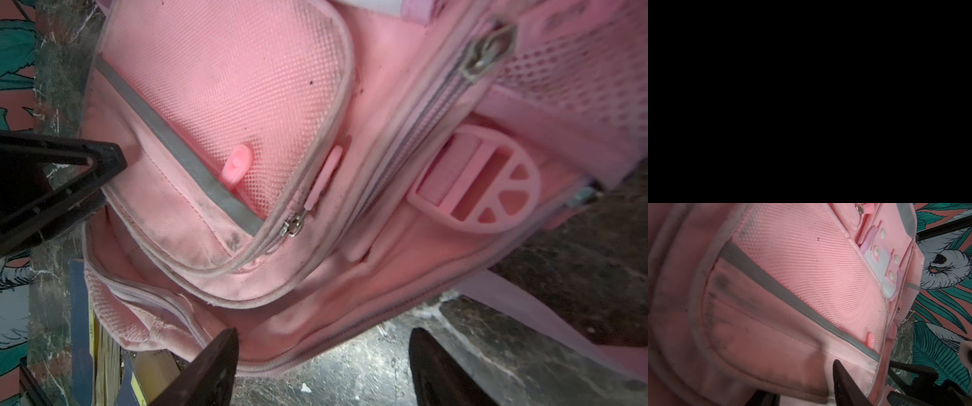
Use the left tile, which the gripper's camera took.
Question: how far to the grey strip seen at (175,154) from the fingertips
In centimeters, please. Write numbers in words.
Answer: Twelve centimetres.

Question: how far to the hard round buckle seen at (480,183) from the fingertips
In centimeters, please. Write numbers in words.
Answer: Eight centimetres.

